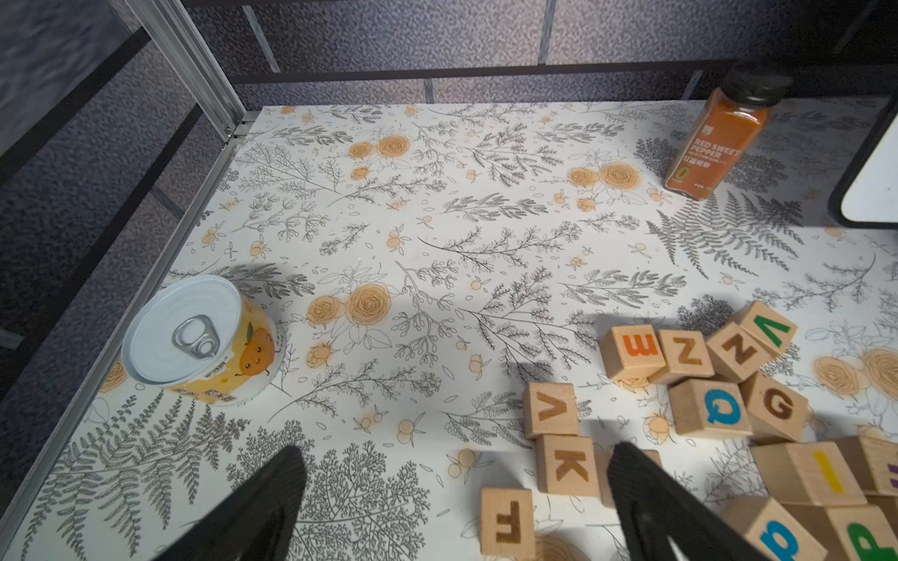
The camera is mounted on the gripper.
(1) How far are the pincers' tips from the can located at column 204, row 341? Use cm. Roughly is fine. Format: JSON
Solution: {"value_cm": 20}
